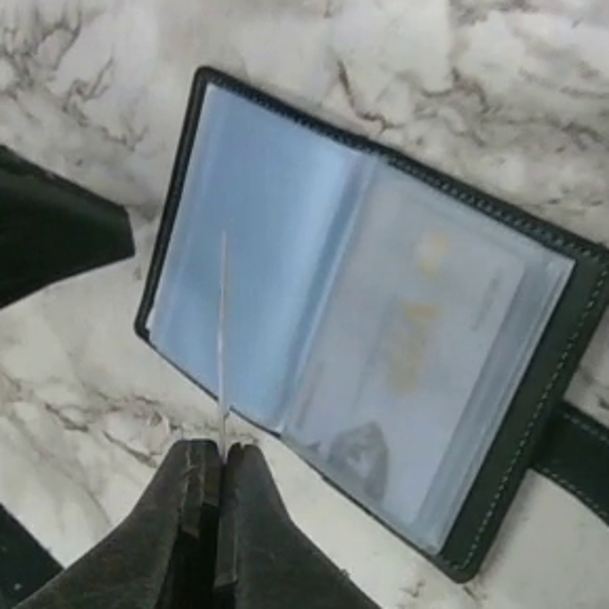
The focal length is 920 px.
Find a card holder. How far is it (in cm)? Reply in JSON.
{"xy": [405, 312], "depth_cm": 25.7}
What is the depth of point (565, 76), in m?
0.23
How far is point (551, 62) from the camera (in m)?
0.23
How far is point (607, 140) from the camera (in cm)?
22.6
